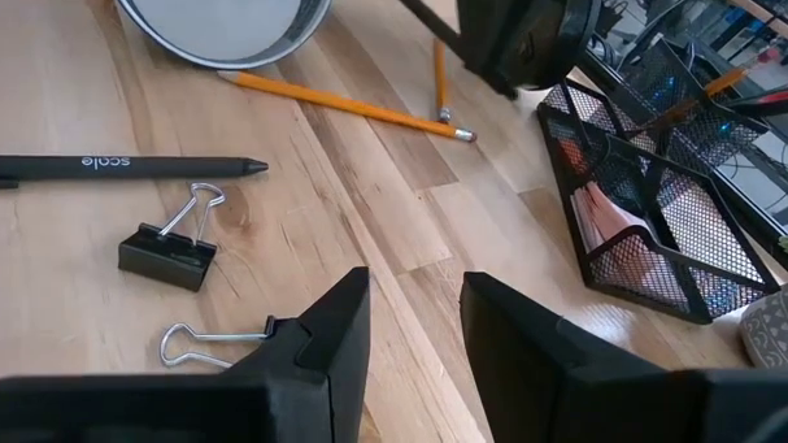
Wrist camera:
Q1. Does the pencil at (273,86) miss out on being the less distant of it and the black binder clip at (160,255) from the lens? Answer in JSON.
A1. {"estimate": "yes"}

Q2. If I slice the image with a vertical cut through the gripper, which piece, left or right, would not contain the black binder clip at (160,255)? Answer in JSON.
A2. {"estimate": "right"}

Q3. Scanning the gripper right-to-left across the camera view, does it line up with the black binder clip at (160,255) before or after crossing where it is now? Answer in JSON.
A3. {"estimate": "after"}

